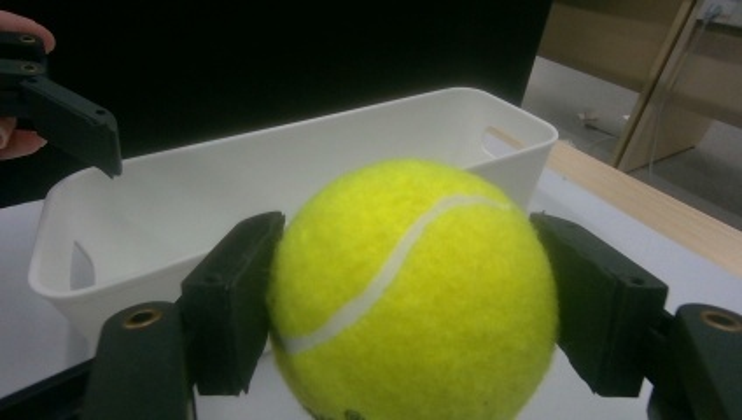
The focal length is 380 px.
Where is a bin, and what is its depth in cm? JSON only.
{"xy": [261, 184], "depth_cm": 25.6}
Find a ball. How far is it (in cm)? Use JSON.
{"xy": [412, 280], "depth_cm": 5.7}
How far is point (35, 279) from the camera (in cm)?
14.2
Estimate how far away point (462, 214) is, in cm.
6.2
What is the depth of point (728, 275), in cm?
27.2
